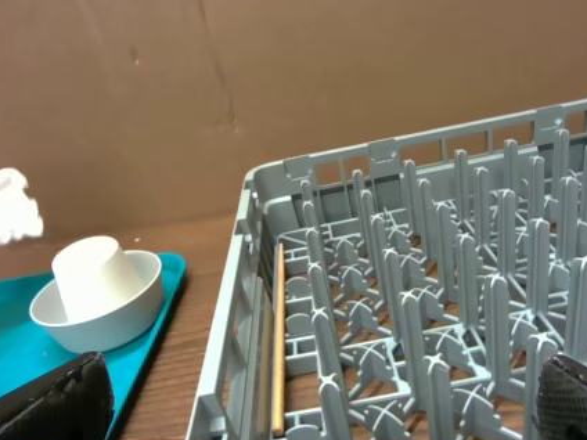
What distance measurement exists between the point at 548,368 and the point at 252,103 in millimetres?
540

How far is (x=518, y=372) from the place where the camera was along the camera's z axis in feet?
0.933

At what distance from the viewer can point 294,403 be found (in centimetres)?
32.3

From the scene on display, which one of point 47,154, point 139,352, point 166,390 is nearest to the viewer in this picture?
point 166,390

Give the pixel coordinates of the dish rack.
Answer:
(508,312)

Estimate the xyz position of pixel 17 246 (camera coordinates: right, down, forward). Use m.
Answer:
(-0.425, 0.041, 0.719)

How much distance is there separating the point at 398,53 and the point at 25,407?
553 millimetres

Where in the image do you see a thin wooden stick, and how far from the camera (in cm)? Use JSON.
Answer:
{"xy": [281, 334], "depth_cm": 36.5}

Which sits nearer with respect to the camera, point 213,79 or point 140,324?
point 140,324

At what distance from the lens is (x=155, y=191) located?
657 millimetres

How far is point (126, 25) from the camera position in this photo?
1.815ft

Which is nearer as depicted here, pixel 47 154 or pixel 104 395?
pixel 104 395

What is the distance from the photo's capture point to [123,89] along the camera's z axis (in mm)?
591

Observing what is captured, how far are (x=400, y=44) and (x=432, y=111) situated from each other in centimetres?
9.4

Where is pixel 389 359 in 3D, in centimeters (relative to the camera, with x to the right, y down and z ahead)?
(7.0, 10.1, 32.3)

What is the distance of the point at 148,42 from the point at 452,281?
0.454m

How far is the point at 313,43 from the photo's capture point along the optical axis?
0.546 metres

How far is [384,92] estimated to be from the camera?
0.566 m

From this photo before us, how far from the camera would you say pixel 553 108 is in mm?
442
